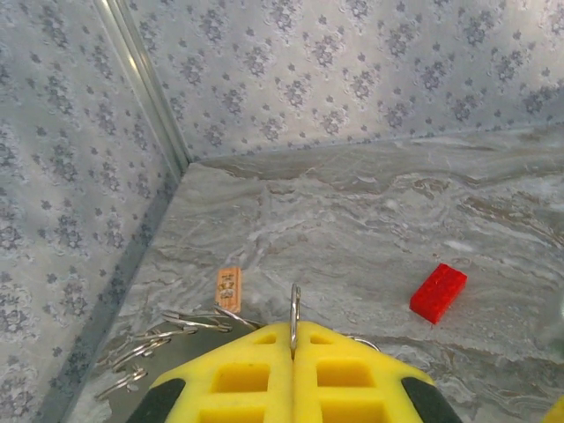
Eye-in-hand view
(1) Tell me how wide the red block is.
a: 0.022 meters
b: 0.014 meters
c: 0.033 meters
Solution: c
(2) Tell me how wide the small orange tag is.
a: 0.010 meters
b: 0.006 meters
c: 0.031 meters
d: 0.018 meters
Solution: c
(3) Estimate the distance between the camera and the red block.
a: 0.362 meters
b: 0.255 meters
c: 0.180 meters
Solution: a
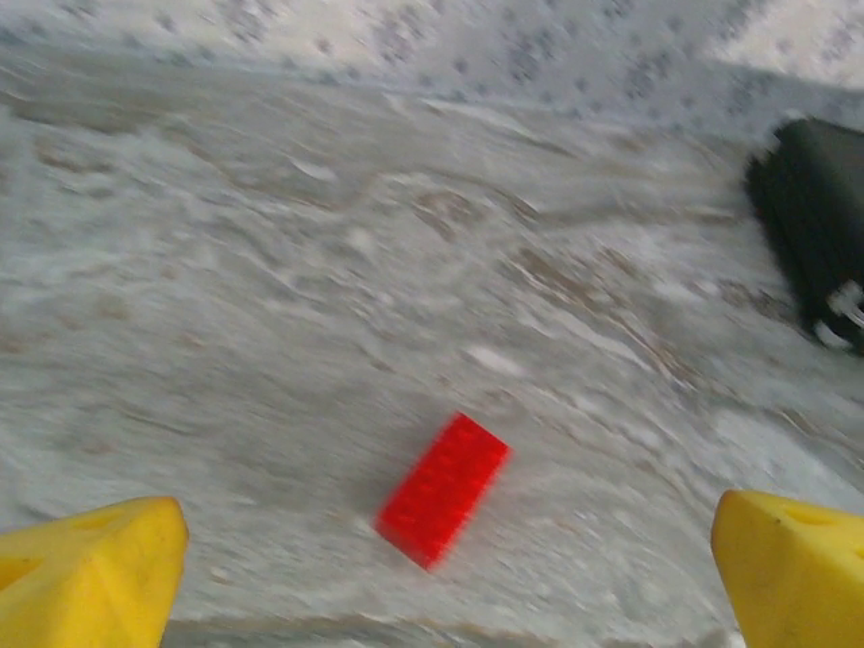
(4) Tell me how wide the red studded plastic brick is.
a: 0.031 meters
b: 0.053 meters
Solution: a
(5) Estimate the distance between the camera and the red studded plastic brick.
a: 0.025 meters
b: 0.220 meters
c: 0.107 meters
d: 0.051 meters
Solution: b
